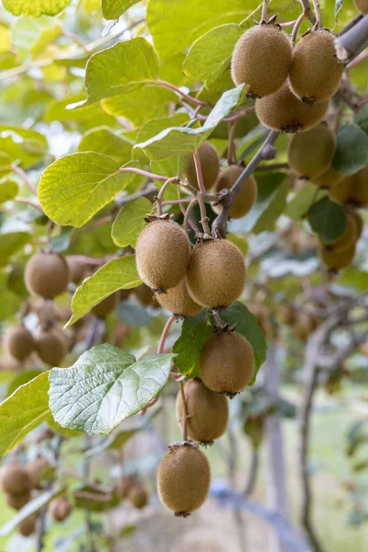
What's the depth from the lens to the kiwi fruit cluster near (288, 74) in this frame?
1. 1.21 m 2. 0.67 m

2

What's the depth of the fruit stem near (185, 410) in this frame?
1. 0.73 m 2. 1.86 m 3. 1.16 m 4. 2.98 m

1

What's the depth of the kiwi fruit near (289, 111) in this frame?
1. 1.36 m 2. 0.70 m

2

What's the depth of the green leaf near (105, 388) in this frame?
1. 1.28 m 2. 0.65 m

2

